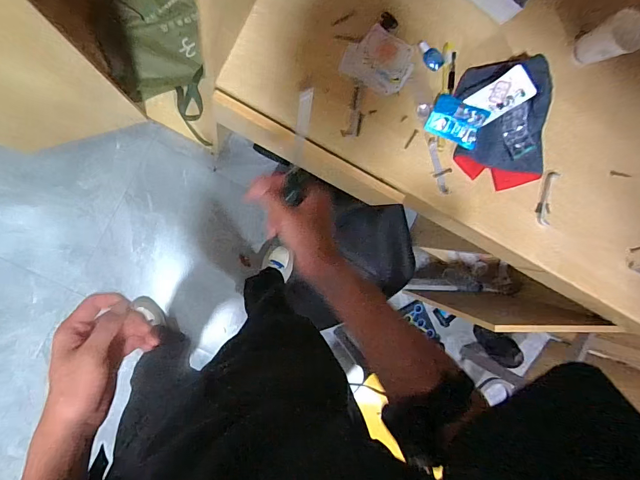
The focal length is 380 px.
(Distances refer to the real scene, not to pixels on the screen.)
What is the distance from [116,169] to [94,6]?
472 mm

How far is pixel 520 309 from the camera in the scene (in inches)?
52.68

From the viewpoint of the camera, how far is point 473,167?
0.723 m

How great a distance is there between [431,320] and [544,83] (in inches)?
38.71

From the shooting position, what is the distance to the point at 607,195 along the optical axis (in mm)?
807

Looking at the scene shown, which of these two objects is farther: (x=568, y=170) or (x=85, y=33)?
(x=85, y=33)

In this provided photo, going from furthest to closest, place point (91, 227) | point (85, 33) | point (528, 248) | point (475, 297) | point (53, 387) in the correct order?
point (475, 297) → point (91, 227) → point (85, 33) → point (528, 248) → point (53, 387)

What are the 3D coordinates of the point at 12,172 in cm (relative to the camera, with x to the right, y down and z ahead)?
(-99.7, -21.8, 113.0)

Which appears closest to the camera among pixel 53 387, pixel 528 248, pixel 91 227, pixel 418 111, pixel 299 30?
pixel 53 387

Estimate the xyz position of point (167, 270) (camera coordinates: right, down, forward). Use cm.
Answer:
(-53.1, 10.7, 125.6)

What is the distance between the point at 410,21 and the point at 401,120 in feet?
0.587

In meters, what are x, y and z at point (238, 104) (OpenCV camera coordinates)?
(-0.141, -0.231, 0.633)

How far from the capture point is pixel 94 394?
326 millimetres

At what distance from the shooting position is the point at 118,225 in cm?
121.9

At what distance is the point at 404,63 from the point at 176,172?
33.77 inches

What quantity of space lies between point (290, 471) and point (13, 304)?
1.210 meters

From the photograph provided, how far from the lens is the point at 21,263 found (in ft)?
3.775

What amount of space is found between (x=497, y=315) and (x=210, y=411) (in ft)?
3.879

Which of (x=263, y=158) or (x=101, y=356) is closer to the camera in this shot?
(x=101, y=356)

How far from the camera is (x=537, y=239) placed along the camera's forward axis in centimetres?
76.1

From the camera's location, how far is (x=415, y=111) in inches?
27.11

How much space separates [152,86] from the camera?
117.3 cm
